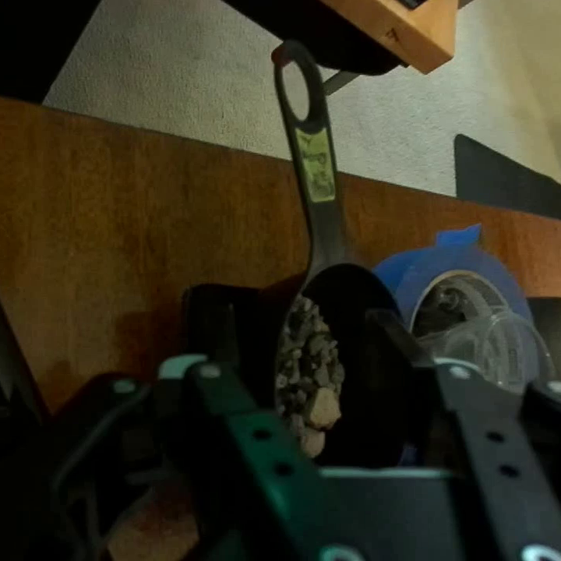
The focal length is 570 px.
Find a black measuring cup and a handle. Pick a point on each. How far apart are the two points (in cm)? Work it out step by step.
Black measuring cup: pixel (348, 293), depth ≈ 22.3 cm
Handle: pixel (310, 137), depth ≈ 20.5 cm
Difference across the image ≈ 5.9 cm
Depth difference = 22.3 − 20.5 = 1.8 cm
Straight-line distance = √(difference across the image² + depth difference²) = √(5.9² + 1.8²) = 6.2 cm
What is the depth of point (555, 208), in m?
1.866
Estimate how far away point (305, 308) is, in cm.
22.6
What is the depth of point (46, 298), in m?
0.217
